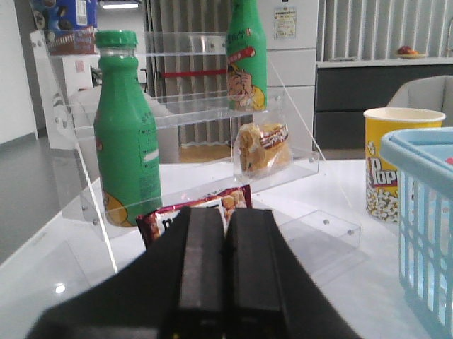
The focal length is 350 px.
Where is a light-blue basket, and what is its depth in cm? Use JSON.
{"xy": [425, 225], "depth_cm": 33.4}
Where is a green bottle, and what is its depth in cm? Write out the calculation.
Pixel: (127, 134)
Edges: (94, 130), (155, 123)
Apparent size = √((155 − 94)² + (130 − 123)²) = 61 px
Actual size ≈ 6.3 cm
Depth = focal length × actual size / apparent size = 350 × 6.3 / 61 = 36.1 cm
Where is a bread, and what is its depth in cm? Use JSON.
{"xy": [261, 147], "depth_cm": 48.4}
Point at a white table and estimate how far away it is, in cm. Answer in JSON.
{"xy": [333, 283], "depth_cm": 43.9}
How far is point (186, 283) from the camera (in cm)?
7.6
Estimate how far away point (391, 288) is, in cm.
42.7
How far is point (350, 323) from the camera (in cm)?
37.6
